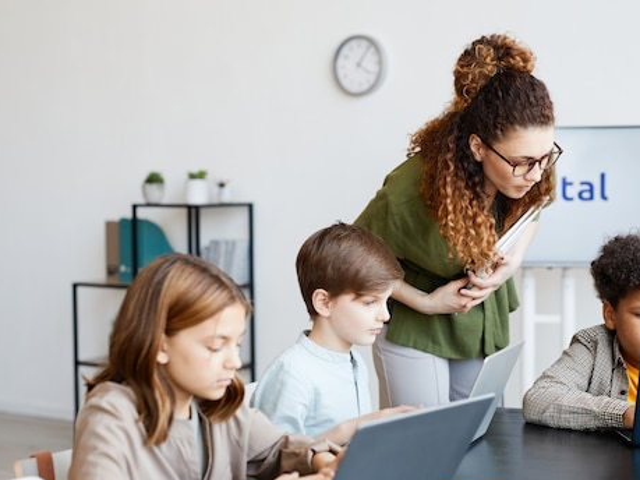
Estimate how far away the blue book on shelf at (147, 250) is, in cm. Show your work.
Edges: (127, 218), (127, 282)
Real span ≈ 30.6 cm
Span in the image = 282 - 218 = 64 px
Focal length ≈ 1120 px
Distance = focal length × real span / span in the image = 1120 × 30.6 / 64 = 535.5 cm
